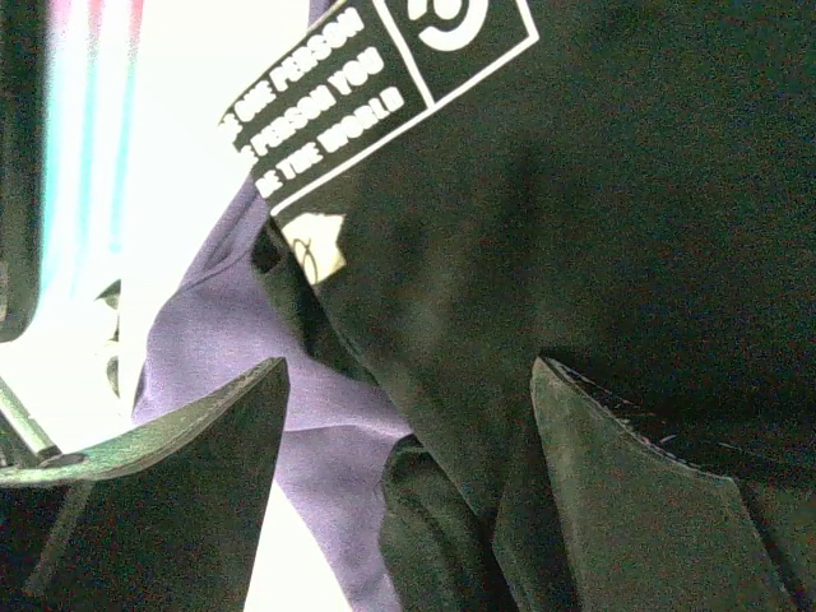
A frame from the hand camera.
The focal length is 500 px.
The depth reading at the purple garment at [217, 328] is 7.4 in.
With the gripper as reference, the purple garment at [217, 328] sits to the left.
